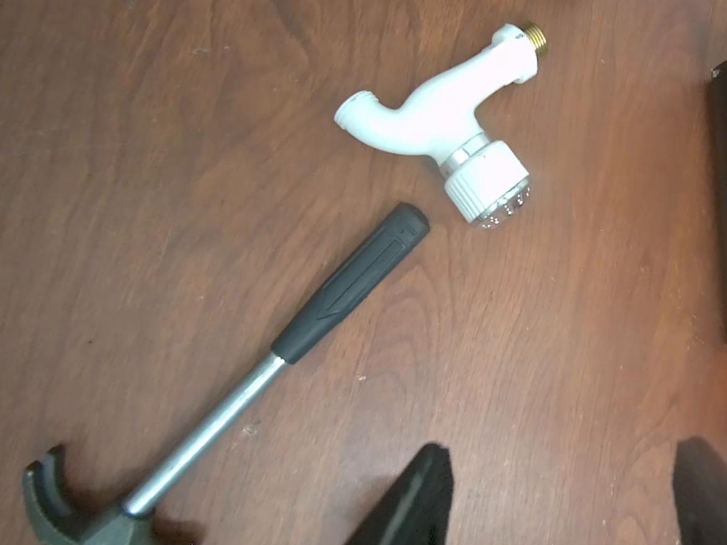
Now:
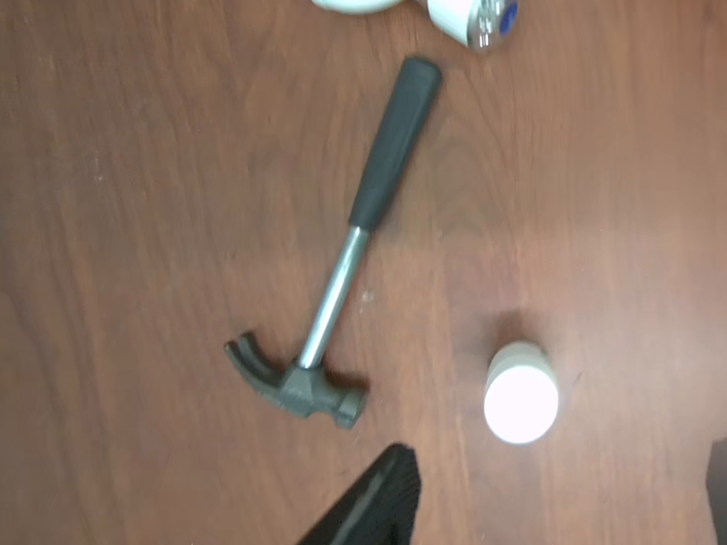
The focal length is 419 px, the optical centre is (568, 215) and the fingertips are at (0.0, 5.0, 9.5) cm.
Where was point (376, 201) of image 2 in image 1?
[315, 334]
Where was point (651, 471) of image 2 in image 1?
out of view
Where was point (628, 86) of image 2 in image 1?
[576, 292]
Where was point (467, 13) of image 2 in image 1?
[485, 205]
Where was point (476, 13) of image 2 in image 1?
[494, 209]
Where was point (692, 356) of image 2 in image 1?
out of view
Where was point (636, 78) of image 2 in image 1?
[583, 287]
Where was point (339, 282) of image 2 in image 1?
[226, 416]
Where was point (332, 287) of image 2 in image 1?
[213, 420]
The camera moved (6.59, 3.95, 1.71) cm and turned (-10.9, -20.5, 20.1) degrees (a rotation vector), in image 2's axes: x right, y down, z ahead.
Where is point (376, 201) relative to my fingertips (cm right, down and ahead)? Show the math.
Match in image 1: (315, 334)
Lens distortion: small
Without the rotation = (315, 334) rotated by (10.9, 20.5, -20.1) degrees = (526, 286)
Parallax in x = 526 - 376 = 150 px
Pixels from centre = 526 - 568 = -42 px
Depth = (focal length · move right - pixels from centre · move ahead) / parallax = (419 · 6.59 - (-42) · 1.71) / 150 = (2761.21 - (-71.82)) / 150 = 2833.03 / 150 = 18.9 cm
Right of the camera = (x - centre x) · depth / focal length = (376 - 568) · 18.9 / 419 = -8.7 cm
Down from the camera = (y - centre y) · depth / focal length = (201 - 215) · 18.9 / 419 = -0.6 cm
From the fingertips = (right, down, depth) - fingertips = (-8.7, -0.6, 18.9) - (0.0, 5.0, 9.5) = (-8.7, -5.6, 9.4) cm
Between the fingers? no
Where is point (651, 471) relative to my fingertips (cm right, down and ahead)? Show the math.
Match in image 1: out of view, so can't triangulate
Depth ≈ 23.3 cm
Right of the camera ≈ 4.6 cm
Down from the camera ≈ 13.4 cm
From the fingertips = (right, down, depth) - fingertips = (4.6, 13.4, 23.3) - (0.0, 5.0, 9.5) = (4.6, 8.4, 13.8) cm
Between the fingers? no
